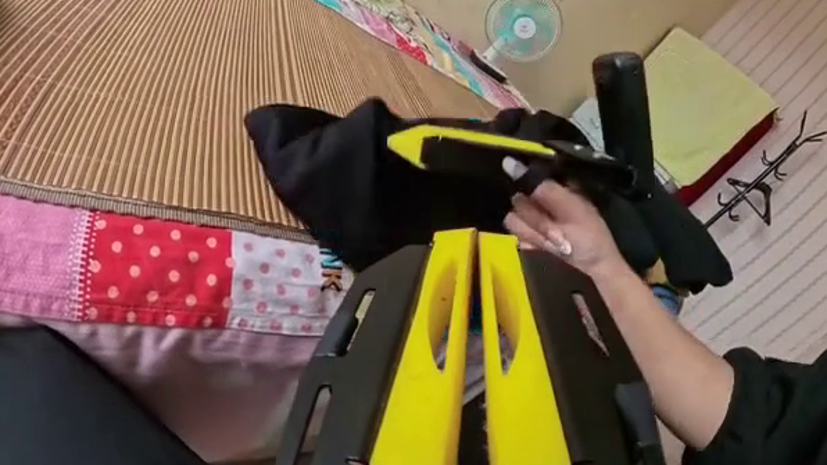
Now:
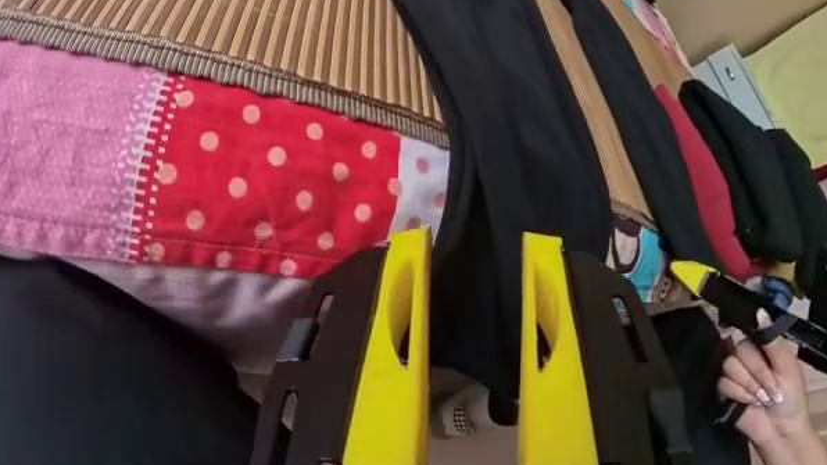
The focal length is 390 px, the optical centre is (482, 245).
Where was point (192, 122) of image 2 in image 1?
[106, 237]
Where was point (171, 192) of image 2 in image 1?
[98, 276]
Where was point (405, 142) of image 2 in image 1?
[235, 234]
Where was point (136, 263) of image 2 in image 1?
[81, 321]
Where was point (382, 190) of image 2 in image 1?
[222, 265]
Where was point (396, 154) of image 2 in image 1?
[229, 243]
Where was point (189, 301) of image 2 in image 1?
[113, 350]
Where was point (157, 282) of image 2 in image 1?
[94, 335]
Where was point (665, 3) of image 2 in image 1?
[516, 78]
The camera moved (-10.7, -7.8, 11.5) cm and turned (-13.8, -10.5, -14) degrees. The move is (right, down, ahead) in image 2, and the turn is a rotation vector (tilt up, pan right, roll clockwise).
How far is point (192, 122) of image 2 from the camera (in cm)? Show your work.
Match in image 1: (106, 237)
Lens distortion: too large to triangulate
Depth ≈ 14.9 cm
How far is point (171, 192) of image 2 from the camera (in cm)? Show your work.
Match in image 1: (98, 276)
Lens distortion: too large to triangulate
Depth ≈ 14.5 cm
